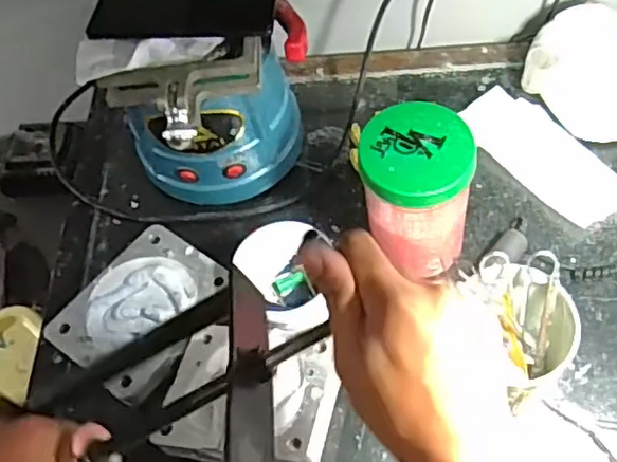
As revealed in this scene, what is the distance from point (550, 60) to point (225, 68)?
34.7cm

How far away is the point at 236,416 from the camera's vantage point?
350mm

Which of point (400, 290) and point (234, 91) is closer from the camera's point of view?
point (400, 290)

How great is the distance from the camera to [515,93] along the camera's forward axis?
732 mm

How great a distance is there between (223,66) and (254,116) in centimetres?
6.6

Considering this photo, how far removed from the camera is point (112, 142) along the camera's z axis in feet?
2.541

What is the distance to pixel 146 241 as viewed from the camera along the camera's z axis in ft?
2.135

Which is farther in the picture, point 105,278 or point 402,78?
point 402,78

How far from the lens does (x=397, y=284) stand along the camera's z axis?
321 mm

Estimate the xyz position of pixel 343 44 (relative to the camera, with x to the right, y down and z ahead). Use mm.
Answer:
(45, -235, 820)

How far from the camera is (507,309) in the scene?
20.66 inches

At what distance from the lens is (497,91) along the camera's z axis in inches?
28.67

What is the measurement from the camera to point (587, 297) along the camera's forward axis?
0.604 metres

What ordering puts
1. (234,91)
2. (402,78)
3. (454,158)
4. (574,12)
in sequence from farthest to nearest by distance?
(402,78)
(574,12)
(234,91)
(454,158)

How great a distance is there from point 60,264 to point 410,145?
1.259ft

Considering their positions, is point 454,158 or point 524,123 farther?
point 524,123

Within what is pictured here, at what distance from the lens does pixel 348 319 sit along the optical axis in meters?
0.331

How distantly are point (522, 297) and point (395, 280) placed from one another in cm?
23.6

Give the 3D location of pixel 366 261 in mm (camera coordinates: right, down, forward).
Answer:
(30, 15, 333)

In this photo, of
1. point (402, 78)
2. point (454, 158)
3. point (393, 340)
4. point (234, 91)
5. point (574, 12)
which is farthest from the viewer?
point (402, 78)

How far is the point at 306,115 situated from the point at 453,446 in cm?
51.0

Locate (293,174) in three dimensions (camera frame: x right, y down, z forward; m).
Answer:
(-0.014, -0.061, 0.715)

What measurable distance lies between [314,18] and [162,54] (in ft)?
0.832
